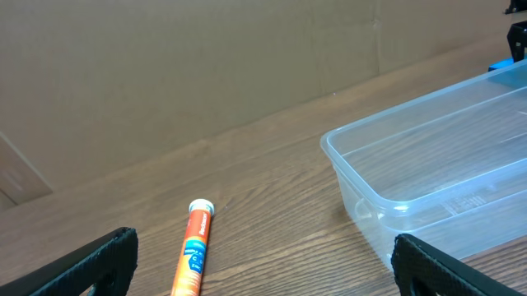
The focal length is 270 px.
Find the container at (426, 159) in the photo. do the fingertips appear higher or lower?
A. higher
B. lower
B.
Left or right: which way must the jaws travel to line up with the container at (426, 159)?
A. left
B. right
B.
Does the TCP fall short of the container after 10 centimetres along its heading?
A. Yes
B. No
A.
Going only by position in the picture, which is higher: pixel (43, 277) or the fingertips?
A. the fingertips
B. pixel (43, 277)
A.
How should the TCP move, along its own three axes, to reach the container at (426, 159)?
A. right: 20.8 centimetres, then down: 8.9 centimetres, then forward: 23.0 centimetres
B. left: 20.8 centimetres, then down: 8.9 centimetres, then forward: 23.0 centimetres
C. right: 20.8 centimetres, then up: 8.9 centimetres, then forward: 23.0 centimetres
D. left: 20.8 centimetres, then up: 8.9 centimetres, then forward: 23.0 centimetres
A.
